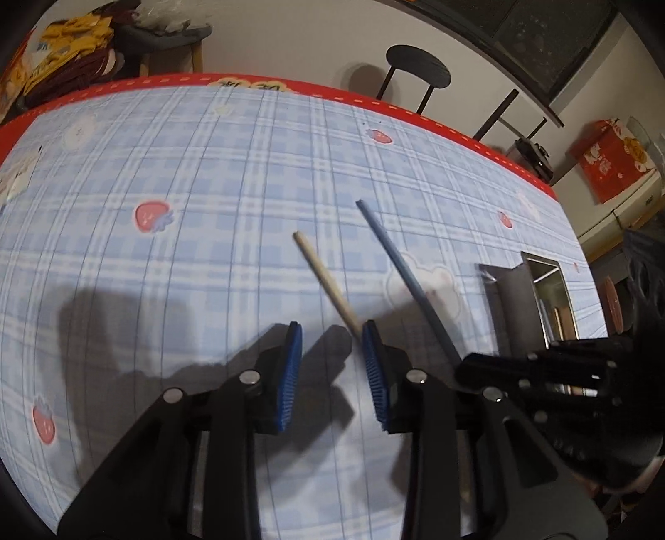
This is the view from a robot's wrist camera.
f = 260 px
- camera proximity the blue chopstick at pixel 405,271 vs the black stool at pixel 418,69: The blue chopstick
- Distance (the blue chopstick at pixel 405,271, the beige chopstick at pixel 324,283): 58 mm
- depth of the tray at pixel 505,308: 190 mm
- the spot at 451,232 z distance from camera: 209 mm
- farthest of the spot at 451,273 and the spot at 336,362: The spot at 451,273
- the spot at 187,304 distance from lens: 118 mm
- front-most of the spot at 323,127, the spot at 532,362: The spot at 532,362
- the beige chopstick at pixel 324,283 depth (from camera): 149 mm
